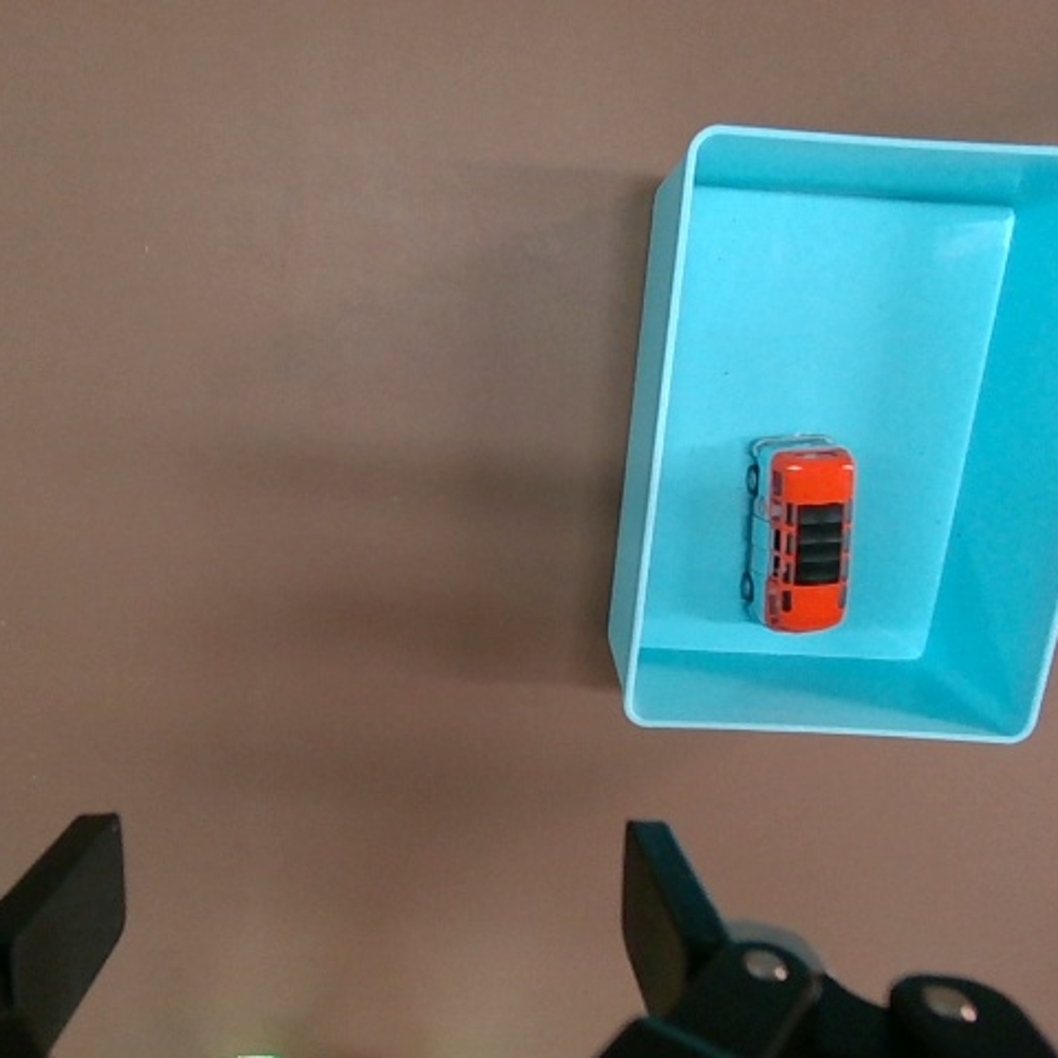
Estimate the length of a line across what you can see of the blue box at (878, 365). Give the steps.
Physical size: about 31.6 cm
Endpoints: (857, 735), (892, 139)
Apparent size = sqrt((892 - 857)^2 + (735 - 139)^2) = 597 px
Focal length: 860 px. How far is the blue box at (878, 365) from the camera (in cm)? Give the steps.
Distance = focal length * physical size / apparent size = 860 * 31.6 / 597 = 45.5 cm
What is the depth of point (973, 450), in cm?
54.1
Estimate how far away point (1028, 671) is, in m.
0.481
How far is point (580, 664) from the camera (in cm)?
58.2
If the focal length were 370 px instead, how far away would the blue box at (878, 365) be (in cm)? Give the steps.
Distance = focal length * physical size / apparent size = 370 * 31.6 / 597 = 19.6 cm
